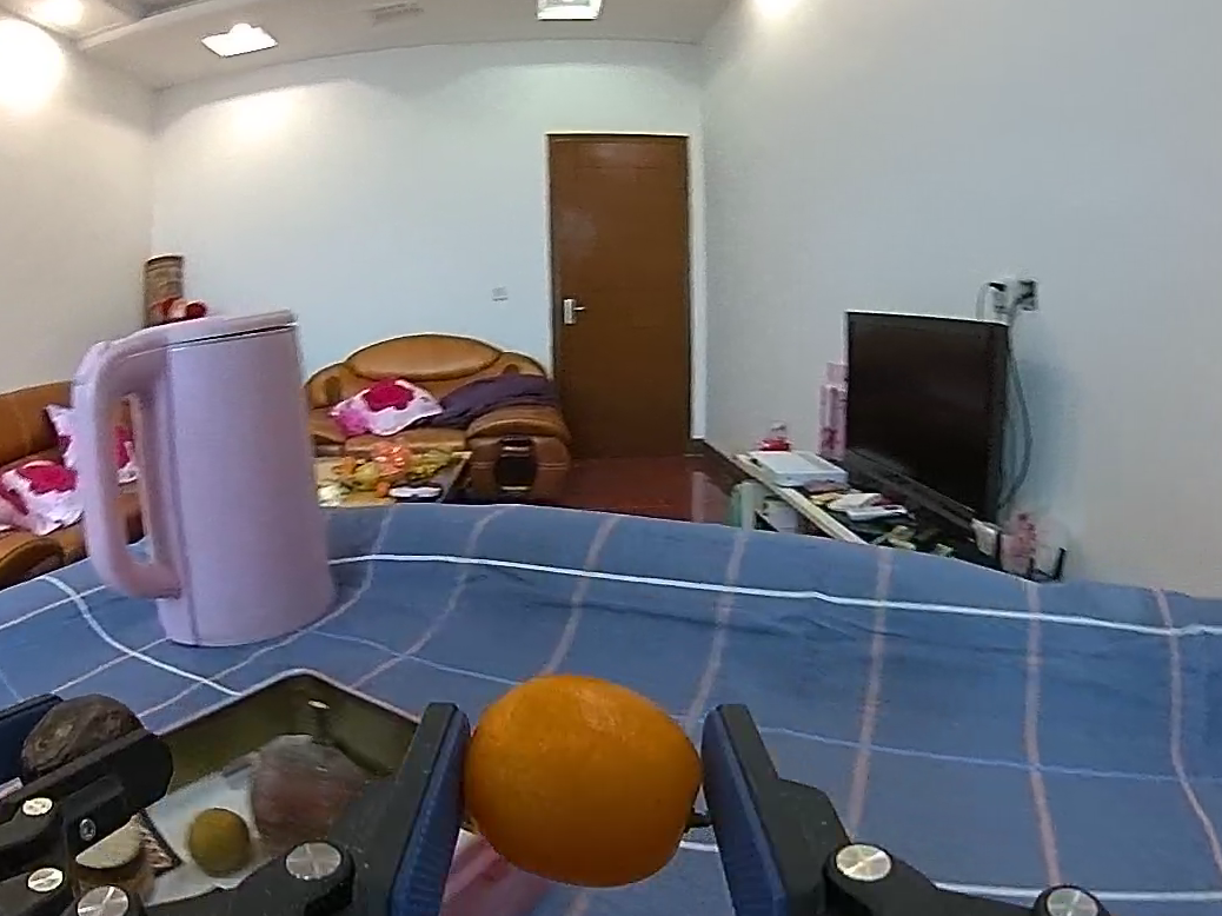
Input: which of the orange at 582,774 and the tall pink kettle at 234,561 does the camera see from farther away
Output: tall pink kettle
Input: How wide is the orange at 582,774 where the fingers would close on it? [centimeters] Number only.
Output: 3.6
